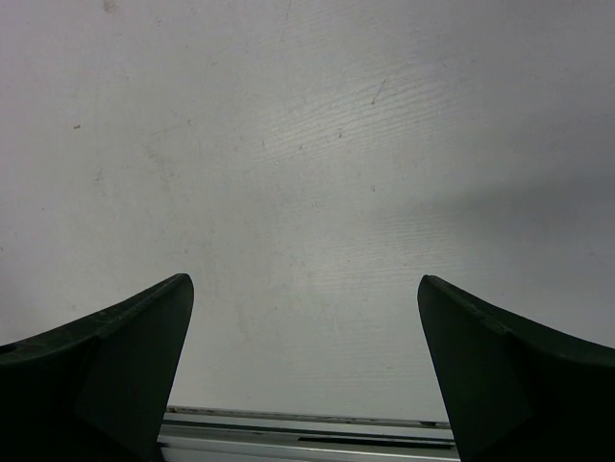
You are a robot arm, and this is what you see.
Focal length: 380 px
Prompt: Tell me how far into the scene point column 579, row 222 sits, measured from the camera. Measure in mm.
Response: I'd say 265 mm.

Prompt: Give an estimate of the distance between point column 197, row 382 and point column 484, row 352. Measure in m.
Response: About 0.419 m.

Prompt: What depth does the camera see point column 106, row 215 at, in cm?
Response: It's 42.6 cm away.

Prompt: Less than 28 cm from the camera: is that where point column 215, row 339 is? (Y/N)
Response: N

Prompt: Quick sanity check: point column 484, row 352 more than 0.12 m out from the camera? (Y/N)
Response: N

